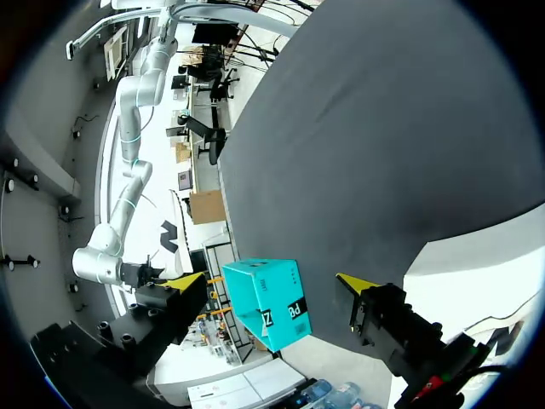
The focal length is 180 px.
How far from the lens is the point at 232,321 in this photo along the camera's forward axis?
308.2 centimetres

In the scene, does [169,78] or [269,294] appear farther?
[169,78]

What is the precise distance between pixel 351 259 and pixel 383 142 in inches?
10.19

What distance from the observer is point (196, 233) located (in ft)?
10.10

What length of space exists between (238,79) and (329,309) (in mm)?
3472

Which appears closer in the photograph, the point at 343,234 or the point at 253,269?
the point at 343,234

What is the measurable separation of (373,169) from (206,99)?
471.1 cm

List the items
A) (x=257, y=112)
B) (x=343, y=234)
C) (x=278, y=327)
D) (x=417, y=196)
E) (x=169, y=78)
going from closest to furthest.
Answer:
1. (x=417, y=196)
2. (x=343, y=234)
3. (x=278, y=327)
4. (x=257, y=112)
5. (x=169, y=78)

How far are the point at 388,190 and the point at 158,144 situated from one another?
3.97 m

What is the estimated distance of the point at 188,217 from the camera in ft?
10.07

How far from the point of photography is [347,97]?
0.31 m

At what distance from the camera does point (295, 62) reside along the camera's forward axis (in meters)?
0.41

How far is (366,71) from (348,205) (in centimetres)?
30.0

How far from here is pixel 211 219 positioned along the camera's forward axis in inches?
99.50

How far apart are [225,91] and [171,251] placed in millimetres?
3542

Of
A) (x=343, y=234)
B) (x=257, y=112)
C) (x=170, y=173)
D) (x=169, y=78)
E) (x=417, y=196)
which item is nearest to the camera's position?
(x=417, y=196)

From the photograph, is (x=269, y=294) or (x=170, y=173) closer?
(x=269, y=294)

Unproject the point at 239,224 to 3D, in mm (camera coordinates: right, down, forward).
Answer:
(-167, 85, 959)

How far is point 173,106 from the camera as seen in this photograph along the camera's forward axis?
333.2cm

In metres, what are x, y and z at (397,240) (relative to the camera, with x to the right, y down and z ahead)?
(0.233, 0.059, 0.268)

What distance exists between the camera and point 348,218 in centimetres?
36.6

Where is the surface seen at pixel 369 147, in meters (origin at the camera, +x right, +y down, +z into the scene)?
(0.191, -0.118, 0.298)

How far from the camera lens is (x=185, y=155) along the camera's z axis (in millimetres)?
2942
